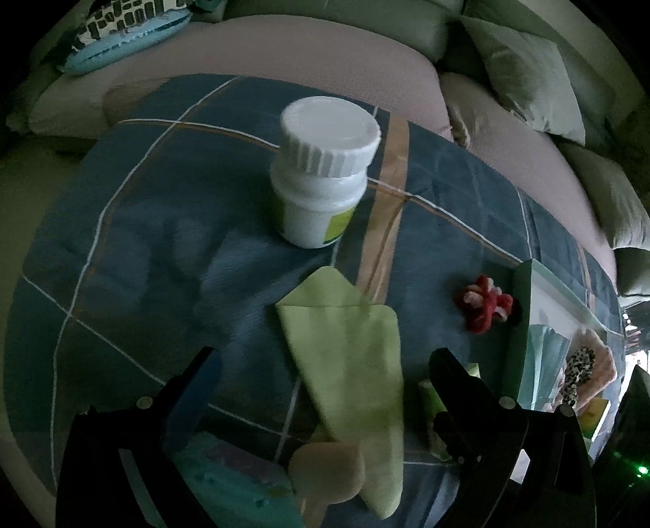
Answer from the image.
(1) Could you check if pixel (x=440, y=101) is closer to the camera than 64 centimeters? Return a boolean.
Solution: True
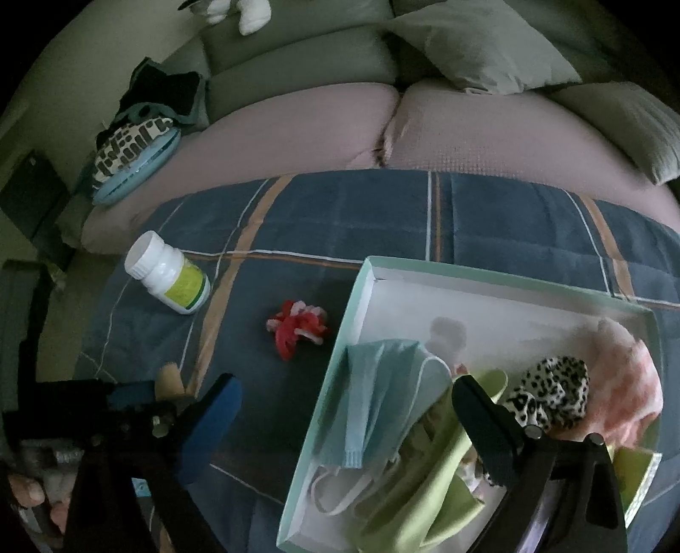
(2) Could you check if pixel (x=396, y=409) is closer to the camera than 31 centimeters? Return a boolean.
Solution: True
